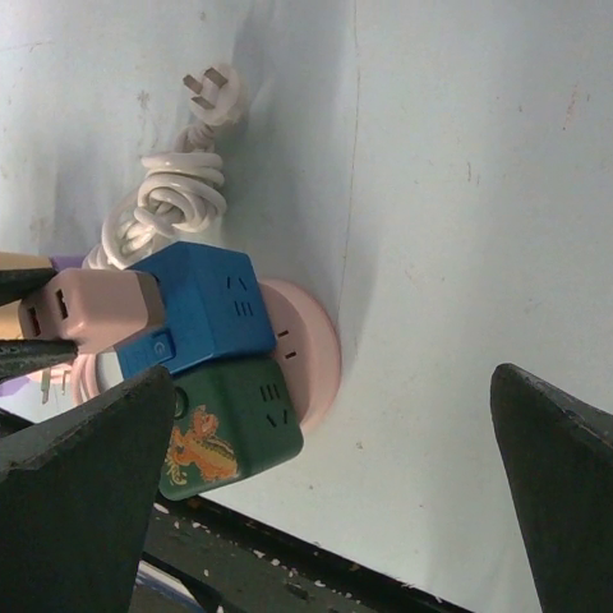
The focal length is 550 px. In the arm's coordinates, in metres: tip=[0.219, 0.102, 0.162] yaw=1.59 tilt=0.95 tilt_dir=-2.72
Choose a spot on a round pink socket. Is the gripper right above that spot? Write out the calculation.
Round pink socket: pixel (307, 341)
Going straight down, the gripper lands at: (480, 330)
Gap right in the image ≈ -0.088 m
Gap up in the image ≈ -0.007 m
Image right, in the arm's axes = (cos(yaw), sin(yaw)) = (cos(1.59), sin(1.59)) = (-0.019, 1.000)
Image up, in the arm's axes = (-sin(yaw), cos(yaw)) = (-1.000, -0.019)
Move = gap right · image right + gap up · image up = -0.088 · (-0.019, 1.000) + (-0.007) · (-1.000, -0.019) = (0.009, -0.088) m
Goal = tip + move = (0.219, 0.102) + (0.009, -0.088) = (0.228, 0.014) m
Length of the move = √(0.009² + (-0.088)²) = 0.088 m
Lined up (within 0.02 m)? 0.088 ≥ 0.02, so no
